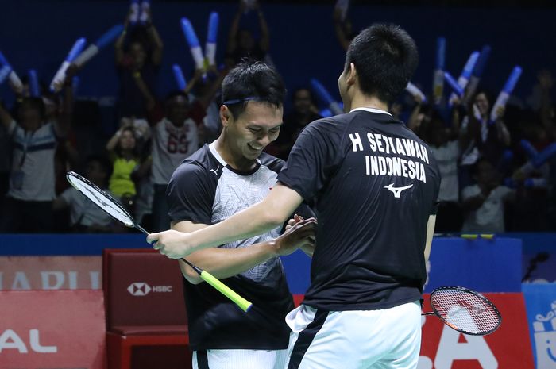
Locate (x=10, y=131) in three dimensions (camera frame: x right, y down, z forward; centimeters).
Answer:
(-264, -53, 1614)

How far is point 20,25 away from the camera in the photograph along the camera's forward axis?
20.6 m

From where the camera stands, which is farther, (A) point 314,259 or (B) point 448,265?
(B) point 448,265

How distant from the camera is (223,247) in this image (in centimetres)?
615

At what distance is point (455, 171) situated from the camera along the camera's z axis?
57.7 ft

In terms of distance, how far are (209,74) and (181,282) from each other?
21.9ft

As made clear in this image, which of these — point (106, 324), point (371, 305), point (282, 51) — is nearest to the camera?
point (371, 305)

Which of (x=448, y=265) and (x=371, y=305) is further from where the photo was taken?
(x=448, y=265)

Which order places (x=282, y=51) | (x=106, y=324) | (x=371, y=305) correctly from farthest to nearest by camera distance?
(x=282, y=51) → (x=106, y=324) → (x=371, y=305)

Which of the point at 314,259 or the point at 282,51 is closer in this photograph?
the point at 314,259

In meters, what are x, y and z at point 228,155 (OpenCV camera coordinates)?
(-0.19, -0.11, 6.29)

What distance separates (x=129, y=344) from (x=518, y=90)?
1285 cm

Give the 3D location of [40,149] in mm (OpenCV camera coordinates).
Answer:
(-2342, -345, 16130)

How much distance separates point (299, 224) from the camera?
5768 mm

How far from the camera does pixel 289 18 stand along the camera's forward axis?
2216cm

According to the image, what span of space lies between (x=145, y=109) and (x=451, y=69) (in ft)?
22.0

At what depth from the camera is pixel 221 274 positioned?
601 cm

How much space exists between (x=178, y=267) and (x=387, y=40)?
241 inches

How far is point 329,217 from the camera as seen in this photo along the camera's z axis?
211 inches

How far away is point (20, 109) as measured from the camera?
16239mm

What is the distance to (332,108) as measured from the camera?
17573 mm

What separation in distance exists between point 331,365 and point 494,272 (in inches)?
302

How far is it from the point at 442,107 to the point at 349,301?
48.5 feet
